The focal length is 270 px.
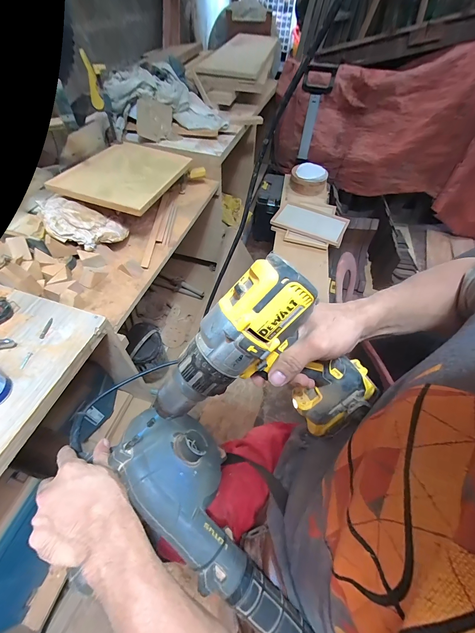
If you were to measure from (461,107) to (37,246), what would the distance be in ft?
8.780

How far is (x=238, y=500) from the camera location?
0.423 meters

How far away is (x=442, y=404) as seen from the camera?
0.190 m

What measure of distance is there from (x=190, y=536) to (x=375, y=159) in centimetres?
236.2

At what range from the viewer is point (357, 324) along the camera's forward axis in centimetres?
27.5

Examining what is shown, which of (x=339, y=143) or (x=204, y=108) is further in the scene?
(x=339, y=143)

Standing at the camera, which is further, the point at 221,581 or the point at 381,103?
the point at 381,103

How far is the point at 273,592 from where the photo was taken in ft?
1.026

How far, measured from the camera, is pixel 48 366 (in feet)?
1.692

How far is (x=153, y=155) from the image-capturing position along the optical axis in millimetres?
1027

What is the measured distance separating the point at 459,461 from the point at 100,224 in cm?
94.2

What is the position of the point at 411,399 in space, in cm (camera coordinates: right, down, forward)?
(14.1, 6.8, 21.7)

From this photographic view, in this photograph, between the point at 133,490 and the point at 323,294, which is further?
the point at 323,294

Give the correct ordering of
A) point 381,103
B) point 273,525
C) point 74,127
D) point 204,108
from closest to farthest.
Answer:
point 273,525 < point 74,127 < point 204,108 < point 381,103

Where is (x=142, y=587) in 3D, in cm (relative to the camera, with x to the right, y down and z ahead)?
(-8.3, 23.6, 23.3)

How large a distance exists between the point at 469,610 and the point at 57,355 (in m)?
0.623

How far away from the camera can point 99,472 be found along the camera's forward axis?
0.304 metres

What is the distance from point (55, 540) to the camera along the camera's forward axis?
0.264 m

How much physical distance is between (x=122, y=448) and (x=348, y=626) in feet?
0.919

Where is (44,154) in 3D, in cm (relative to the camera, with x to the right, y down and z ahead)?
(-77.0, -64.6, 106.6)

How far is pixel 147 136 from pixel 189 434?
3.977 feet

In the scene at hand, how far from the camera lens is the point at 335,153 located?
6.123ft

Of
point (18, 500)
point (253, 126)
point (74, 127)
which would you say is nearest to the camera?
point (18, 500)
